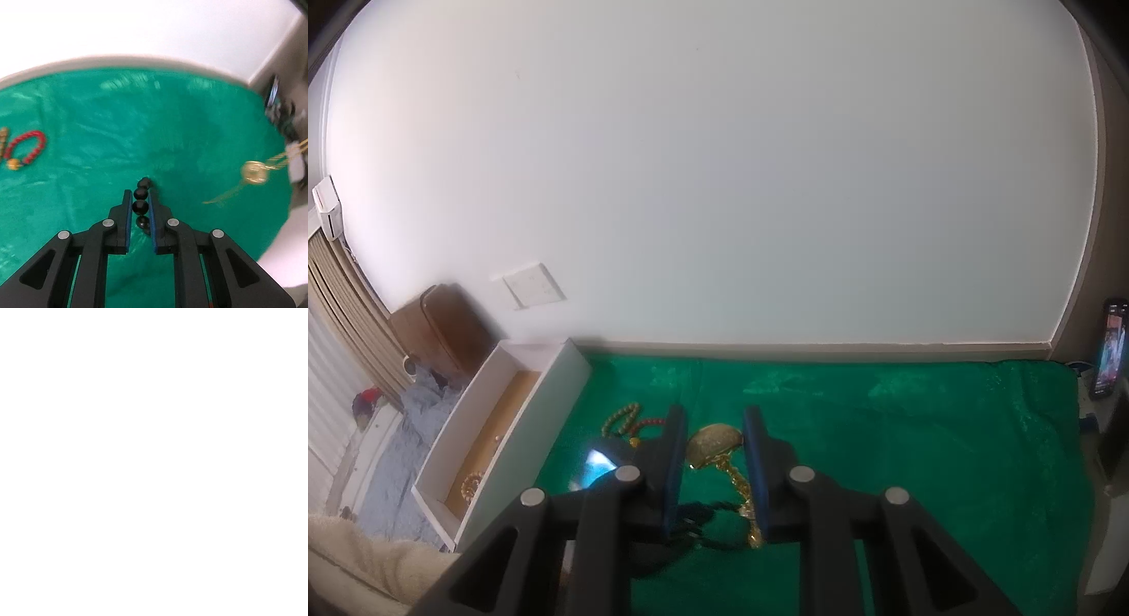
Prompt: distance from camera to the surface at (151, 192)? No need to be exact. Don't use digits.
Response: Four inches

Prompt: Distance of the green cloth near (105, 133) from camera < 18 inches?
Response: Yes

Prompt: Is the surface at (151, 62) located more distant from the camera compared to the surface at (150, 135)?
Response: Yes

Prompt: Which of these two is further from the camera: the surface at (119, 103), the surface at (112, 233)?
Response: The surface at (119, 103)

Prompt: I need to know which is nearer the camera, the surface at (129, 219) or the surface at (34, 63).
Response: The surface at (129, 219)

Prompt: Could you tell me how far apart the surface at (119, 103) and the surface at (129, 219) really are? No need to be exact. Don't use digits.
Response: Eight inches

